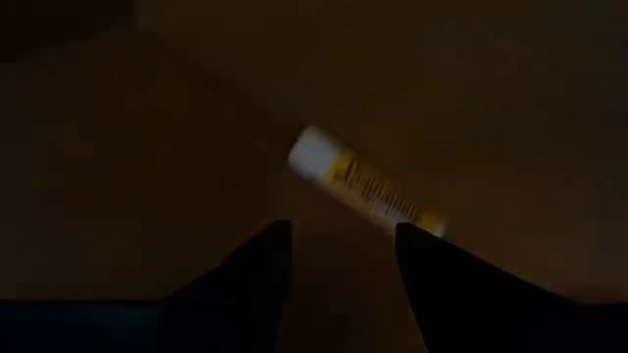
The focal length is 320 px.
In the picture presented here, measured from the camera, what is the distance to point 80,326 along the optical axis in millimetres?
35

